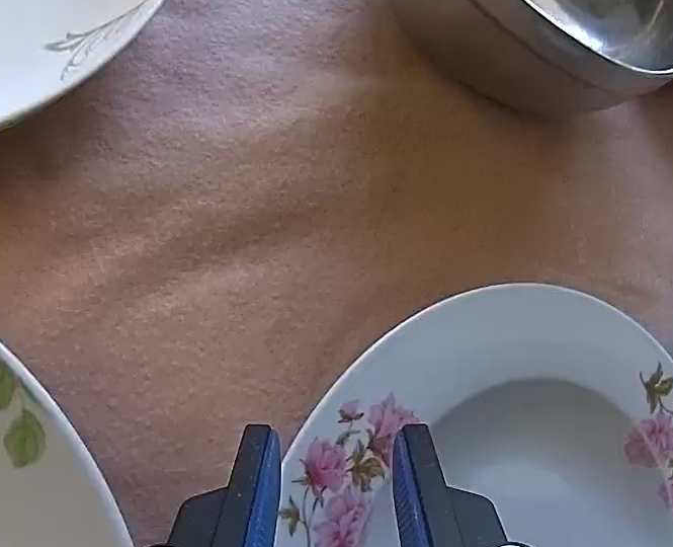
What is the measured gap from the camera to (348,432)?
0.15 metres

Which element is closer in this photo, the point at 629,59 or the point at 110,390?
the point at 110,390

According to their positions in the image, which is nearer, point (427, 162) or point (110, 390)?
point (110, 390)

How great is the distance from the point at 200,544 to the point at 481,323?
120mm

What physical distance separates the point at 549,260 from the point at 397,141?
0.251 feet

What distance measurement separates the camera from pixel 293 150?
198 mm

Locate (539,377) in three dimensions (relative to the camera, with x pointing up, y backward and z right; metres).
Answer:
(-0.033, -0.191, 0.065)

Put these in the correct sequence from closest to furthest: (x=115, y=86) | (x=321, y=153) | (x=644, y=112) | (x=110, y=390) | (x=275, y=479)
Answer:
(x=275, y=479)
(x=110, y=390)
(x=115, y=86)
(x=321, y=153)
(x=644, y=112)

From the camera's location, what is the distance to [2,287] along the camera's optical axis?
15.3 centimetres

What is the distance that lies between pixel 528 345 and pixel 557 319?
0.01m

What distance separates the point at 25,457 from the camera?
0.12 meters

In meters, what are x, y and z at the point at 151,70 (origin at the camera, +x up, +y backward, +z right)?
(0.066, -0.188, -0.060)

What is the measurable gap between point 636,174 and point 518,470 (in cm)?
16.2

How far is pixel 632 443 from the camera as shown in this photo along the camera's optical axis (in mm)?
205

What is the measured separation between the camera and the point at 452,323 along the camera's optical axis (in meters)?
0.18

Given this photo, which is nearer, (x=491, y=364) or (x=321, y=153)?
(x=491, y=364)

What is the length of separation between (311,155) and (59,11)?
0.10m

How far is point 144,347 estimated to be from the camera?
0.545ft

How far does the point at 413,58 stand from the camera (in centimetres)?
23.4

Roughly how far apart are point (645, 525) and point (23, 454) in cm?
20.9

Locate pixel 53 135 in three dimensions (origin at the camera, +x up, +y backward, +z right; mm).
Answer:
(41, -169, -85)

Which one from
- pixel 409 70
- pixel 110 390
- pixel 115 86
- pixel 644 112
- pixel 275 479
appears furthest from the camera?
pixel 644 112

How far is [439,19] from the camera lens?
197 mm
